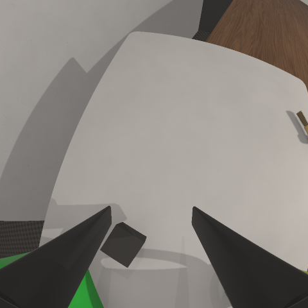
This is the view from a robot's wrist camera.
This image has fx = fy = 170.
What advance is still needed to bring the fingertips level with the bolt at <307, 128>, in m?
0.050 m.
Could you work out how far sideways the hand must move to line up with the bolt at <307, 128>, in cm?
Right: 24.2 cm.
